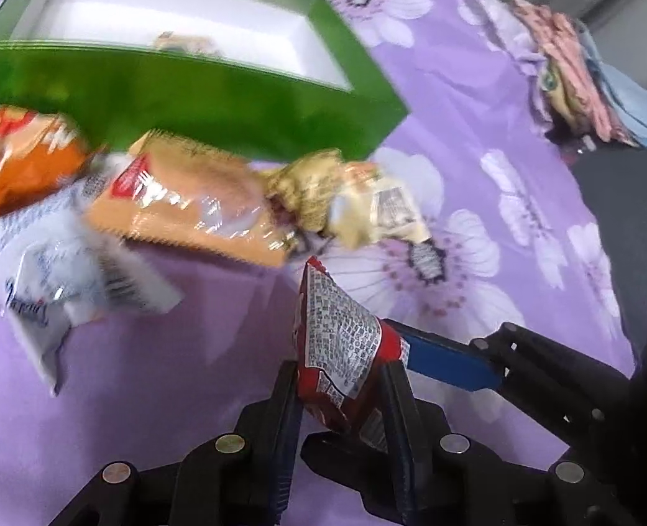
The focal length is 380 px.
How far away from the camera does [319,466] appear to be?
0.100m

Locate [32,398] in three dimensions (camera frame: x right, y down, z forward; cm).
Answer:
(-11.2, 5.0, 10.9)

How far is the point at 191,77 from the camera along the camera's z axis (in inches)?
6.55

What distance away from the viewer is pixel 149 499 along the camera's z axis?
63 mm

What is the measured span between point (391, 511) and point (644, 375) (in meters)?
0.109

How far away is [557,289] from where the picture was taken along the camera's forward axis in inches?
17.12

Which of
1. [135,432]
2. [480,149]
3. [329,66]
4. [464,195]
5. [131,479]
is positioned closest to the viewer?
[131,479]

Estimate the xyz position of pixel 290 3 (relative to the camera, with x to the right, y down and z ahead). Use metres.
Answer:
(-0.037, -0.262, 0.323)

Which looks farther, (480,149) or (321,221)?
(480,149)

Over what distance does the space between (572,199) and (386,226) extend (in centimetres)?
66.9

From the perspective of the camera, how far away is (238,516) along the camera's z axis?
0.214 ft

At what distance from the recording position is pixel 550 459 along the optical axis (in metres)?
0.254

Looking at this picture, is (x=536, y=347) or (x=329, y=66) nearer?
(x=536, y=347)

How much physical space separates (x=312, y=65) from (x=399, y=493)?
1.188 feet

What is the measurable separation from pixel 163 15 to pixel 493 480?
39.5cm

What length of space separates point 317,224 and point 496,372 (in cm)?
10.6

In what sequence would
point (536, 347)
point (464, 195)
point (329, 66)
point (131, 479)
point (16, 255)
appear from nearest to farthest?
point (131, 479) → point (16, 255) → point (536, 347) → point (329, 66) → point (464, 195)

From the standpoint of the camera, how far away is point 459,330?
0.867ft

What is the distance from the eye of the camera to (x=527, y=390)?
13.5 centimetres

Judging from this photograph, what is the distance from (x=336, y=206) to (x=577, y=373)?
0.140m

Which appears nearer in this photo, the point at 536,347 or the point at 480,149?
the point at 536,347

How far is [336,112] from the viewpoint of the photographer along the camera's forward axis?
23.1 centimetres

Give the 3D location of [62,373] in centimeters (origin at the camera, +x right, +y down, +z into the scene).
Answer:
(-10.4, 4.2, 12.1)
